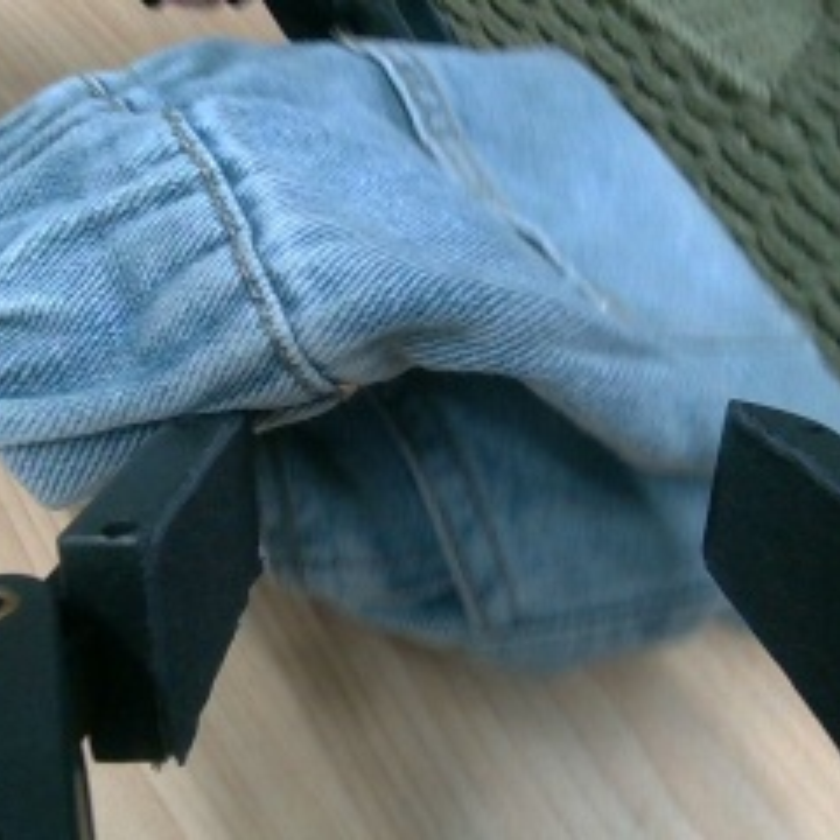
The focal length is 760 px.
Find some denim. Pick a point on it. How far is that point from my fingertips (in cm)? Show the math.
Where the fingertips would meet: at (468, 463), depth ≈ 11.2 cm
Denim: at (369, 243), depth ≈ 9.2 cm
Ahead = object depth − fingertip depth = 9.2 − 11.2 = -2.0 cm
Right of the fingertips ≈ -1.4 cm
Down from the fingertips ≈ -2.8 cm
Straight-line distance = √(ahead² + right² + down²) = √((-2.0)² + (-1.4)² + (-2.8)²) = 3.7 cm
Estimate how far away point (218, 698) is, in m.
0.176
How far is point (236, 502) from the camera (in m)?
0.091
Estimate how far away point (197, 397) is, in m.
0.094
